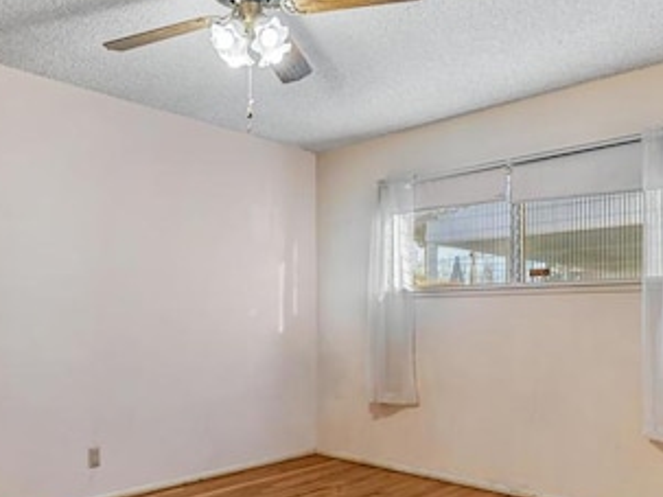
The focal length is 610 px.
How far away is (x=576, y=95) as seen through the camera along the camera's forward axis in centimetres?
397

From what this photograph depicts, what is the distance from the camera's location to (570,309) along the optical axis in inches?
152

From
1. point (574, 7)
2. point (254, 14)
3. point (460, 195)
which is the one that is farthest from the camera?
point (460, 195)

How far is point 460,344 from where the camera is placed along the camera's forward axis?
4.26 meters

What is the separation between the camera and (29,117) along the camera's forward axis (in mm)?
3334

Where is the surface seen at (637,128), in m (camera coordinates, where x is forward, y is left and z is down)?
(3.73, -1.63, -0.62)

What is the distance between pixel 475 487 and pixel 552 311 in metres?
1.24

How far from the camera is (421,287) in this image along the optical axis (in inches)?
177

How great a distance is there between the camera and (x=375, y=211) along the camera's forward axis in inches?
188

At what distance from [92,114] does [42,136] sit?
37 centimetres

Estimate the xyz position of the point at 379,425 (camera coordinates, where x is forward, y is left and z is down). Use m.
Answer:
(4.61, -0.35, 1.35)

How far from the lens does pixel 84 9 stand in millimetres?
2722

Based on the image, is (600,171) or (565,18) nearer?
(565,18)

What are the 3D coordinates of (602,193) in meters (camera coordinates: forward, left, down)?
(3.83, -1.52, -0.28)

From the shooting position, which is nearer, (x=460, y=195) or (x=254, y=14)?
(x=254, y=14)

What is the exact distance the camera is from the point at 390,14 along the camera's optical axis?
293cm

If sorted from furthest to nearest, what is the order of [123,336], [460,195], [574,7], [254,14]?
1. [460,195]
2. [123,336]
3. [574,7]
4. [254,14]

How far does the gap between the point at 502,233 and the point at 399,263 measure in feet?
2.39

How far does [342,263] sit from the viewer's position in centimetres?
499

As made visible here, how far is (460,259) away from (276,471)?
1.99 meters

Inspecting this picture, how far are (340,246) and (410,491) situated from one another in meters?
1.97

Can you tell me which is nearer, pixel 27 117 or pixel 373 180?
pixel 27 117

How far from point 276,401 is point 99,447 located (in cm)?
156
